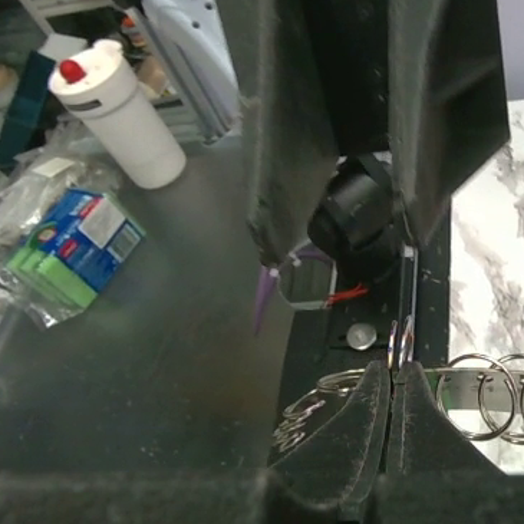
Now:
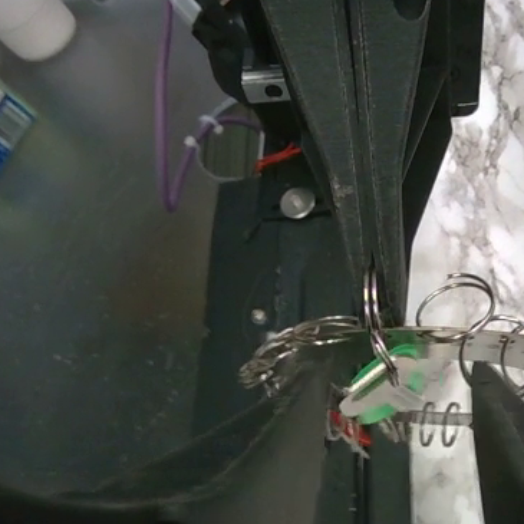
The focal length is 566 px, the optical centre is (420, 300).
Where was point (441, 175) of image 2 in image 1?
[485, 324]
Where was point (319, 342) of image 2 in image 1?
moved
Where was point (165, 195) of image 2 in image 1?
[249, 317]
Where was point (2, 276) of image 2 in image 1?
[102, 372]
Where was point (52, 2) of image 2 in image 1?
[172, 145]
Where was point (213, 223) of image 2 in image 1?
[287, 345]
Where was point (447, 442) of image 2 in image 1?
out of view
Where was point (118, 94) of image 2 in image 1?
[215, 224]
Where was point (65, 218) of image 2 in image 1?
[160, 327]
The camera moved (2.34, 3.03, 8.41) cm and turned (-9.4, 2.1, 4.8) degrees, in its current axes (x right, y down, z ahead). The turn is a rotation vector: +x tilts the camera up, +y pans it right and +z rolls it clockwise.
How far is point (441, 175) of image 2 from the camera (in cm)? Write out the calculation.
Match in image 1: (485, 324)
Lens distortion: small
Without the rotation = (485, 324) rotated by (9.4, -2.1, -4.8) degrees = (462, 226)
Shift in y = 226 - 175 = 51 px
Pixels from centre = 226 - 300 = -74 px
Depth = (focal length * move down - pixels from centre * move ahead) / shift = (566 * 3.03 - (-74) * 8.41) / 51 = (1714.98 - (-622.34)) / 51 = 2337.32 / 51 = 45.8 cm
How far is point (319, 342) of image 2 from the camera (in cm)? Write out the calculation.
Match in image 1: it moved, so can't triangulate
Depth by eye ≈ 17.0 cm
